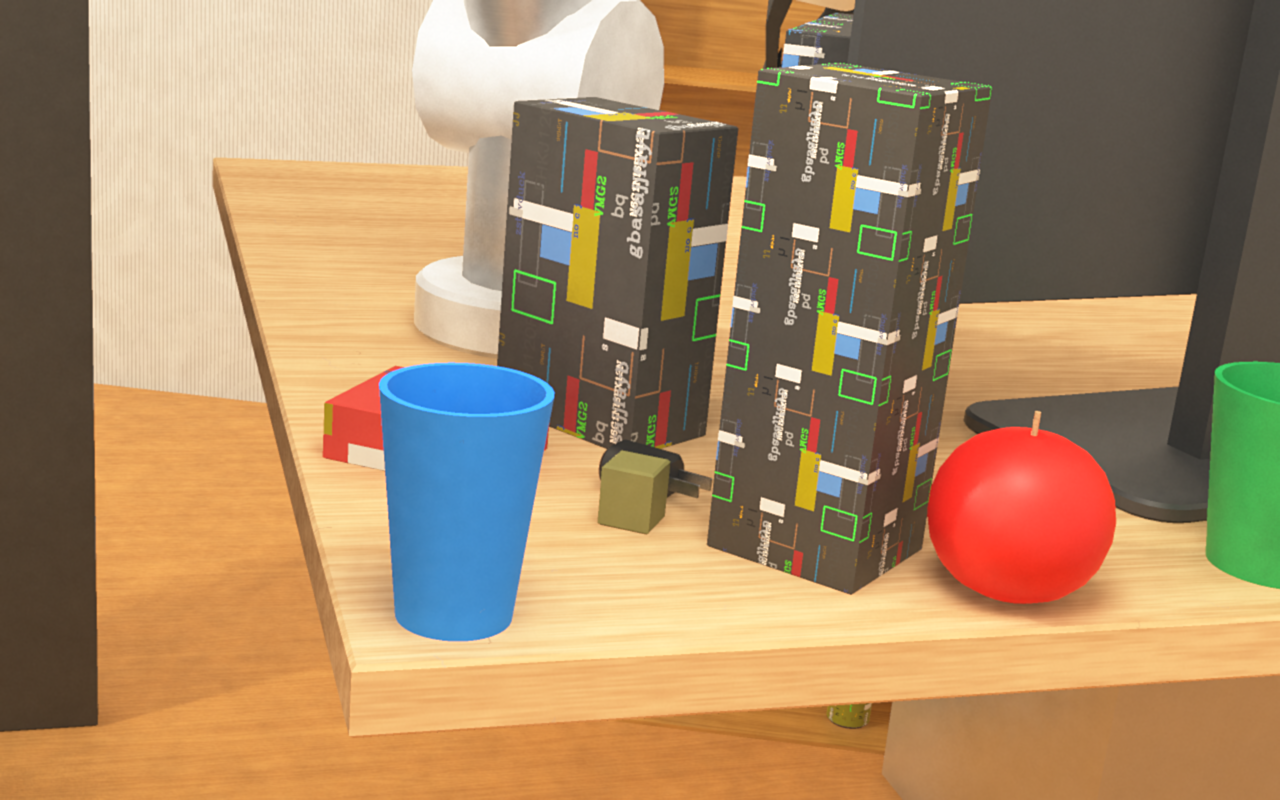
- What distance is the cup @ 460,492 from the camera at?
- 59.4 centimeters
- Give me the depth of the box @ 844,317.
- 66.7 centimeters
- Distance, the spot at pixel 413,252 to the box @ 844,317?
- 61.6 centimeters
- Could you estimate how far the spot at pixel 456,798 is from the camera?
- 222.0 centimeters
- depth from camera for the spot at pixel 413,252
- 122.4 centimeters
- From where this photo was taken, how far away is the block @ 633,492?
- 73.3 centimeters
